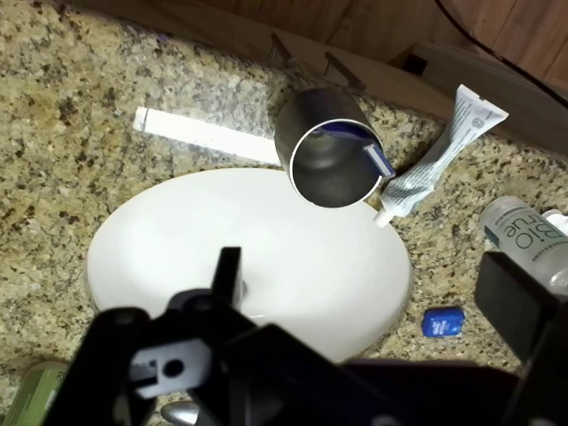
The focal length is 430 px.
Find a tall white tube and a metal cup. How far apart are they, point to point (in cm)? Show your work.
Tall white tube: at (479, 114), depth ≈ 42.5 cm
Metal cup: at (329, 149), depth ≈ 43.8 cm
Gap across the image ≈ 14.9 cm
Depth gap = 43.8 - 42.5 = 1.3 cm
Total distance = √(gap across the image² + depth gap²) = √(14.9² + 1.3²) = 15.0 cm
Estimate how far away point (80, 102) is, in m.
0.42
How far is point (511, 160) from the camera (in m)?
0.50
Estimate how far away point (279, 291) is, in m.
0.60
